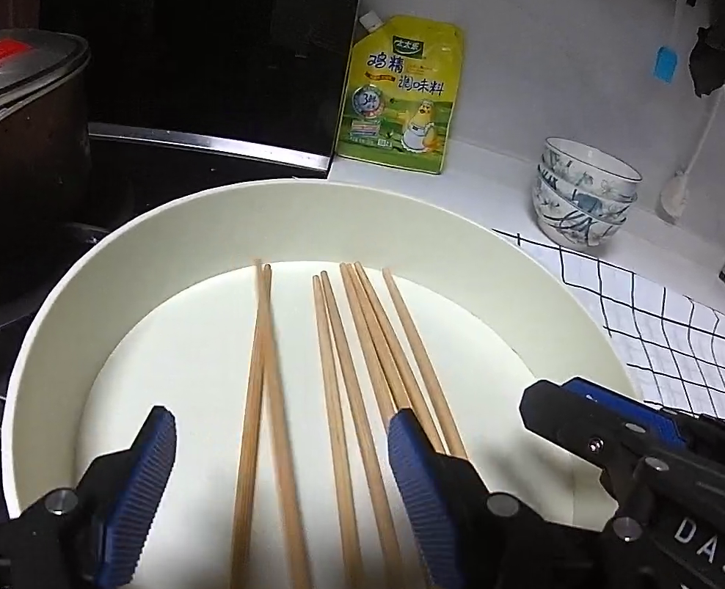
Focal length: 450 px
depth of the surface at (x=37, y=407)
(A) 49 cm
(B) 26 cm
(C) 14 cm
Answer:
(C)
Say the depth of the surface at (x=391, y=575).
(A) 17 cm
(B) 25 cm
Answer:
(A)
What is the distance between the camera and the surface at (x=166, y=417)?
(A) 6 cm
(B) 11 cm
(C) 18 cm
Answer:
(B)
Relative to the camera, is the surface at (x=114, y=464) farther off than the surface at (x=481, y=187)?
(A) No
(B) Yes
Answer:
(A)
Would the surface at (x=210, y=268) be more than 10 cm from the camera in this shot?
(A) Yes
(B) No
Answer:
(A)
